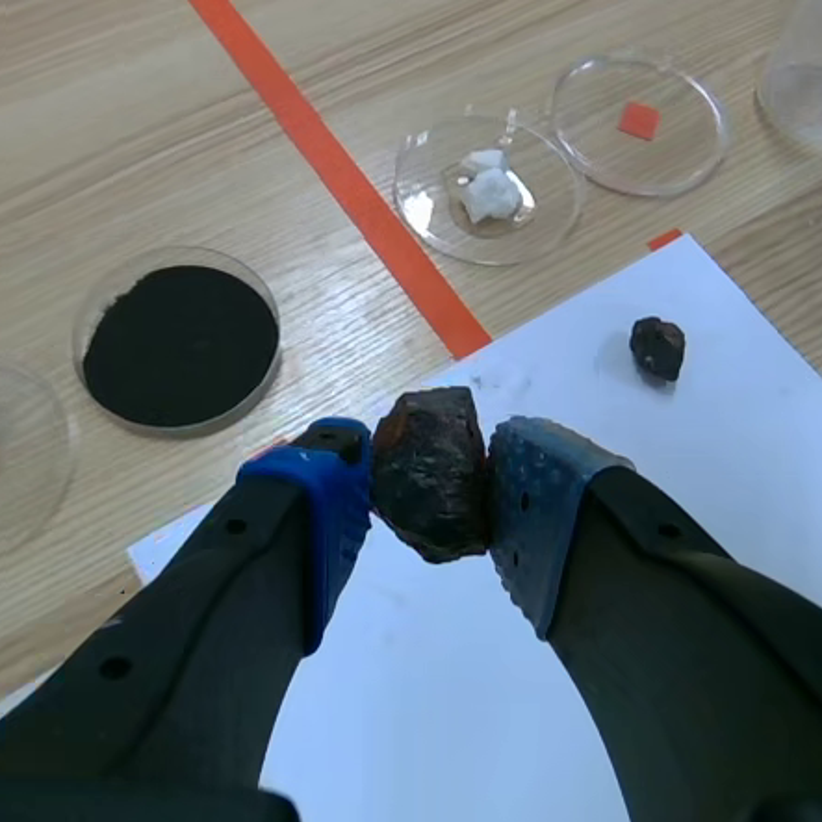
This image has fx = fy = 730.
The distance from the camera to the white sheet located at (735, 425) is 31.7cm.
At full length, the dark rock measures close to 3.4cm.
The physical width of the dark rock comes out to 2.2cm.
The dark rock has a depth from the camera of 14.0cm.
